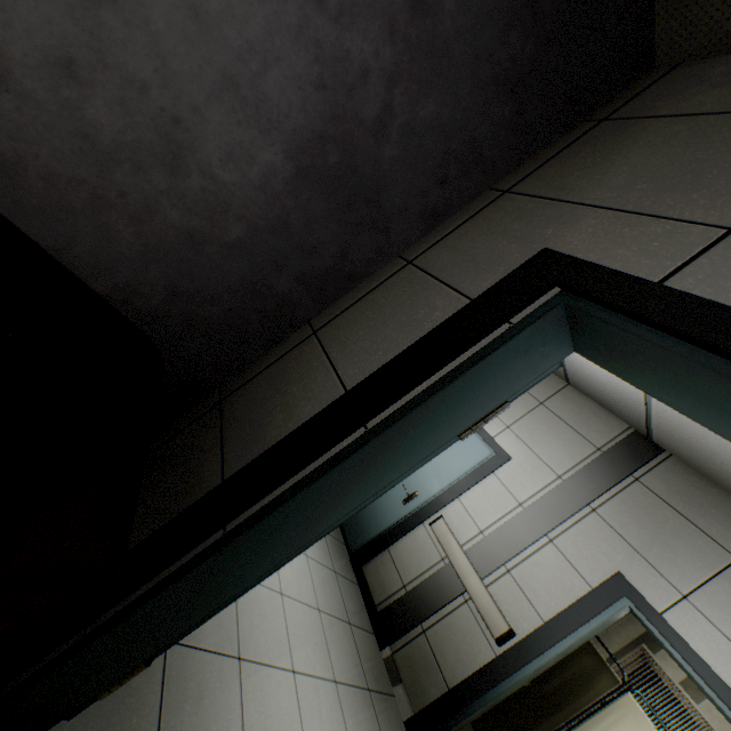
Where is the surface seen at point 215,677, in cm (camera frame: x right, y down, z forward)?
(-75, 156, 183)

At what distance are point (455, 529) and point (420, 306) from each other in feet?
11.1

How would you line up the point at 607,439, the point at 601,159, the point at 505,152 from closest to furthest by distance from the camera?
the point at 601,159, the point at 505,152, the point at 607,439

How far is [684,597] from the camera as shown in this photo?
275 cm

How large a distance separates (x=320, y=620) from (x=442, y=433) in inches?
106

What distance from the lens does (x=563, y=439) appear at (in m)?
3.97

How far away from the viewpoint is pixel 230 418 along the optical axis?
1.40 metres

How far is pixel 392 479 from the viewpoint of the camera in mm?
1090

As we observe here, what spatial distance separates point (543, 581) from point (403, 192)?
3.46 meters

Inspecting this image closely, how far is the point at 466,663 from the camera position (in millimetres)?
3129

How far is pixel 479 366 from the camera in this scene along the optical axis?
3.21 feet

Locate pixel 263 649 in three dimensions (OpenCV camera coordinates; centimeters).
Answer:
(-62, 172, 222)

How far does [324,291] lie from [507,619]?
10.9 feet

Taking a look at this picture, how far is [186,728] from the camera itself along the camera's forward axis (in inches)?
61.6

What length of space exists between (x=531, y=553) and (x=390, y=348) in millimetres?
3227

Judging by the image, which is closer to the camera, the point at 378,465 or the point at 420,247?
the point at 378,465

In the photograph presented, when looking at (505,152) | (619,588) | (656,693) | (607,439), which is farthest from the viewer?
(656,693)

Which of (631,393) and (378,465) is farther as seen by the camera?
(631,393)

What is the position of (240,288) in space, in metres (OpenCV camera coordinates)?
(-0.49, -0.30, 1.44)

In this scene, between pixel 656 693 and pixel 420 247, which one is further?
pixel 656 693

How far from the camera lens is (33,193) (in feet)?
3.60

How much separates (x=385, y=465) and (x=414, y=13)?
1.45 meters

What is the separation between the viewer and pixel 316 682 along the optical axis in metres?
2.45
